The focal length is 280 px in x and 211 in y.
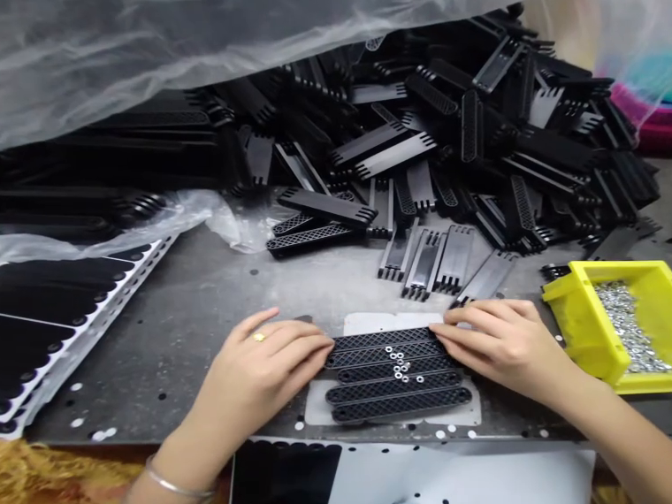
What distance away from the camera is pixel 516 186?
15.52 inches

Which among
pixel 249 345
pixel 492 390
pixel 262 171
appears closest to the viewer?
pixel 249 345

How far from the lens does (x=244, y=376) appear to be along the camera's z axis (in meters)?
0.206

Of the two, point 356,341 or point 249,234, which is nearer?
point 356,341

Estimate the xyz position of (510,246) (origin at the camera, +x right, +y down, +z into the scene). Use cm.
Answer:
(24.7, -1.1, 37.1)

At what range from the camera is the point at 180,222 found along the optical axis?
0.335 m

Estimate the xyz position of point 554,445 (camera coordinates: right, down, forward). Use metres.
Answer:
(0.238, 0.278, 0.246)

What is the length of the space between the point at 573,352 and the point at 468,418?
0.521ft

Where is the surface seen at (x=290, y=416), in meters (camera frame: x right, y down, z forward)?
(-0.046, 0.220, 0.270)

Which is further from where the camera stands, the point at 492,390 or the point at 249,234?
the point at 249,234

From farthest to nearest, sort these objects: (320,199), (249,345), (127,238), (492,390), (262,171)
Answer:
(262,171) → (320,199) → (127,238) → (492,390) → (249,345)

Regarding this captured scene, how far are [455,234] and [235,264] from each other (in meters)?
0.303

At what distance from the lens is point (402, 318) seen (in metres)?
0.326

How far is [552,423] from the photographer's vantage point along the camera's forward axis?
0.795ft

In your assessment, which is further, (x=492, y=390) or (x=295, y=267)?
(x=295, y=267)

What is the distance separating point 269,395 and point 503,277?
0.324 m

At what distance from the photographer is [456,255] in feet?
1.182

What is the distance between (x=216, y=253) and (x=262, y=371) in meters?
0.249

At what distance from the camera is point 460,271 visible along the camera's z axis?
0.345m

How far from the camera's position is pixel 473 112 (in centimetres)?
38.8

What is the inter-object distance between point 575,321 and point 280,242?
1.225ft

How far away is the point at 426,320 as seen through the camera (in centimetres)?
32.0

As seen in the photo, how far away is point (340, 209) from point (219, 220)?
171mm
